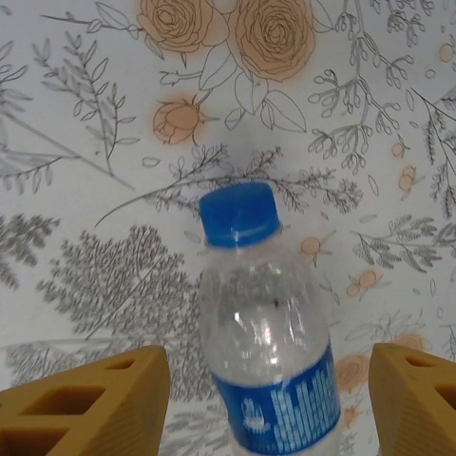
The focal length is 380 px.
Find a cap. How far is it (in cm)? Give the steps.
Pixel: (239, 216)
Endpoints: (203, 225), (275, 205)
Apparent span = √((275 − 203)² + (225 − 205)²) = 75 px
Actual span ≈ 2.8 cm
Distance = focal length × actual span ÷ apparent span = 380 × 2.8 ÷ 75 = 14.2 cm
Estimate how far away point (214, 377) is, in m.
0.160
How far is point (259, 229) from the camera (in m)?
0.141
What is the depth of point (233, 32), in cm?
15.3
